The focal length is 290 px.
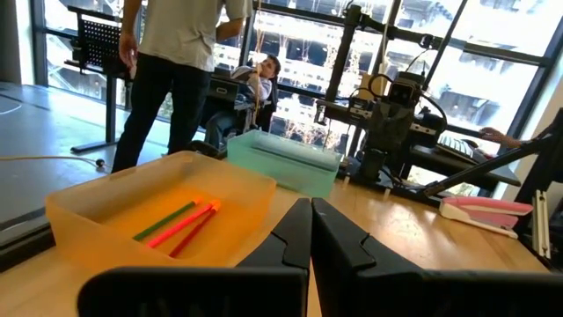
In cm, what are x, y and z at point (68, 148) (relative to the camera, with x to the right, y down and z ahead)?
(-205.6, -12.4, 268.7)

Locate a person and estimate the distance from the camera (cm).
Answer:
(176, 25), 147.6 cm

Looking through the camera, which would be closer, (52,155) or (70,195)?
(70,195)

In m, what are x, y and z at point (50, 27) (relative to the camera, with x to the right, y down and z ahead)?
(-3.229, -1.847, 3.901)

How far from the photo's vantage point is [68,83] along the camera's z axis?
416.2 centimetres

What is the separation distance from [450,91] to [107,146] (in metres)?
3.697

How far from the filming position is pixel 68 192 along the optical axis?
0.322 m

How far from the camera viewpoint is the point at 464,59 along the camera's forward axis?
2898 millimetres

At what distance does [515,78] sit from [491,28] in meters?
0.557

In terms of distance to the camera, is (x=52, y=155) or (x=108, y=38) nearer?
(x=108, y=38)

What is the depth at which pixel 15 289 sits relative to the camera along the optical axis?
0.870ft

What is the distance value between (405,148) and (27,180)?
99.64 inches

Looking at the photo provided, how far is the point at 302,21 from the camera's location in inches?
115.63

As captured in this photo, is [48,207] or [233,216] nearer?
[48,207]

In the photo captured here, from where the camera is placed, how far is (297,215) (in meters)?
0.086

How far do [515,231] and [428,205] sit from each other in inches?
7.35

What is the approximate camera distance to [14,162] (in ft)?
7.357

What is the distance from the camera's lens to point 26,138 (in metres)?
2.696
